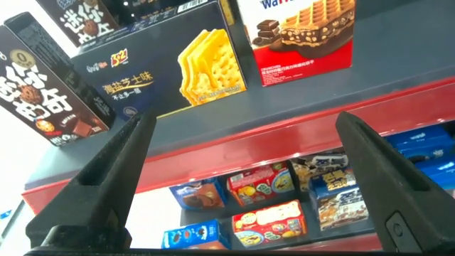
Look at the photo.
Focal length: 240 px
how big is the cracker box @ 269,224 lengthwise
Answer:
roughly 5.9 inches
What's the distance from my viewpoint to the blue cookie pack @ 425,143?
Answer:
roughly 18.2 inches
